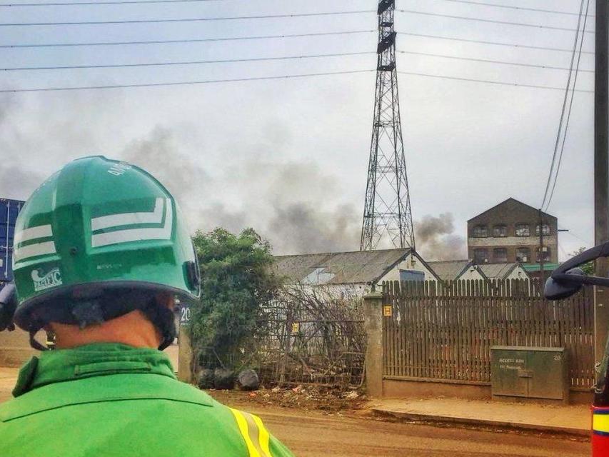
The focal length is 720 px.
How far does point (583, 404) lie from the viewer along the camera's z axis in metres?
11.2

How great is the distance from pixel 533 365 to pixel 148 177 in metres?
10.9

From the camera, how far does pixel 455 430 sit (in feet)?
33.4

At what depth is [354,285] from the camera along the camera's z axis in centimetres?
1640

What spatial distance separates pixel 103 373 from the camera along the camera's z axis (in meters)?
1.24

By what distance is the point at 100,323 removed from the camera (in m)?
1.36

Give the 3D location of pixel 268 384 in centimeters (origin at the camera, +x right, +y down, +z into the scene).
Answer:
(-71, 305, 1406)

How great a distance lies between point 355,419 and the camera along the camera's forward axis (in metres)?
11.1

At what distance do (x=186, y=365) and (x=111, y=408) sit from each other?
14.3m

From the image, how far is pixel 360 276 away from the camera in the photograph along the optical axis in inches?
1428

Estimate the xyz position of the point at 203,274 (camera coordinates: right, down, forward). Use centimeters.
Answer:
(-209, 95, 1486)

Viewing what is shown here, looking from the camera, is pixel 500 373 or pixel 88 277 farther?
pixel 500 373

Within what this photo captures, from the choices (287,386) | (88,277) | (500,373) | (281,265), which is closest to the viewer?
(88,277)

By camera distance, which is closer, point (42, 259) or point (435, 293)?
point (42, 259)

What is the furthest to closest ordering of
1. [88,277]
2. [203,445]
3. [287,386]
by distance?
1. [287,386]
2. [88,277]
3. [203,445]

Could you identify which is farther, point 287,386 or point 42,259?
point 287,386

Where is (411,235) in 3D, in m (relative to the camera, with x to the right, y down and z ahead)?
(6.83, 0.48, 45.91)

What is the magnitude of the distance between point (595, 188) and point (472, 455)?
4.76m

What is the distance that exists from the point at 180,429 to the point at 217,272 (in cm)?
1339

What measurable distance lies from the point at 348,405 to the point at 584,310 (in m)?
4.18

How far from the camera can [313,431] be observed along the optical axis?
970 centimetres

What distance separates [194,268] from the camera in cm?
167

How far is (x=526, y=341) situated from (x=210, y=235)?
662 centimetres
